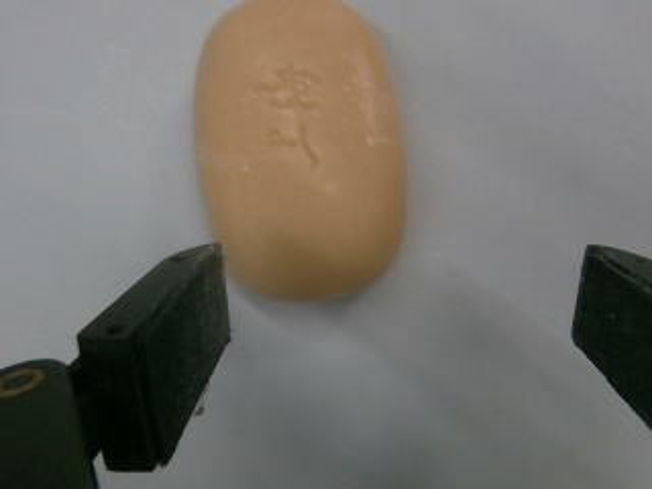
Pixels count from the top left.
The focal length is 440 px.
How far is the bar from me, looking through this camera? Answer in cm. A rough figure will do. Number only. 11
